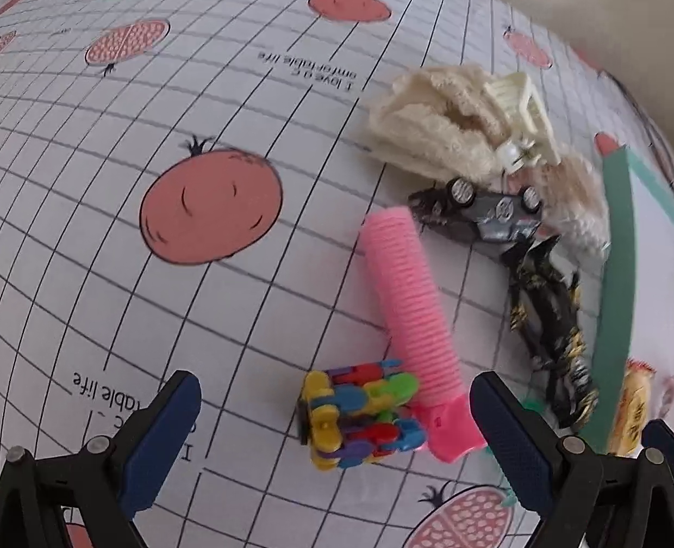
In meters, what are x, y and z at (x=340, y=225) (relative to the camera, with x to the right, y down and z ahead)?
(0.002, -0.023, 0.159)

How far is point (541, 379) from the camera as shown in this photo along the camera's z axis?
0.515 feet

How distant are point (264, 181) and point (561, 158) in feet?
0.594

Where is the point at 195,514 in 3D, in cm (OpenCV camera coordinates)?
(-6.3, 10.7, 11.1)

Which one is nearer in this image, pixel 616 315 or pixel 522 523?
pixel 522 523

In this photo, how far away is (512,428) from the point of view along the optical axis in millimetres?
77

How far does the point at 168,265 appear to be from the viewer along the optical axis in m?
0.139

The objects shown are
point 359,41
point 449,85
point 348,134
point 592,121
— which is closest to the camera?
point 449,85

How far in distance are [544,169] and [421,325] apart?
143 mm

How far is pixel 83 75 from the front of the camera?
15.9cm

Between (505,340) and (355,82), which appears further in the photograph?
(355,82)

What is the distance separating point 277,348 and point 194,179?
93mm

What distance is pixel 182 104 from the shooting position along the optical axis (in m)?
0.164

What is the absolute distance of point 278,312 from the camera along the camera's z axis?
0.469 ft

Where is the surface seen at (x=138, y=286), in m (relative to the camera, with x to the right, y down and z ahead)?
(-0.091, 0.005, 0.134)

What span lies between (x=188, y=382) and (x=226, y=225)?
0.079m

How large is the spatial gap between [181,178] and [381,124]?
105 millimetres

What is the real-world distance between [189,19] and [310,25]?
3.82 inches

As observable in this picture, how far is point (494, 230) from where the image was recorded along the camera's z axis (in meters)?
0.146

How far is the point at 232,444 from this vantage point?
0.124 m

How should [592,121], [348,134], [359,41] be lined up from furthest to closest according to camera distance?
[592,121], [359,41], [348,134]

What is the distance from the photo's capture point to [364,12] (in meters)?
0.218

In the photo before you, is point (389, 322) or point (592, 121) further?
point (592, 121)
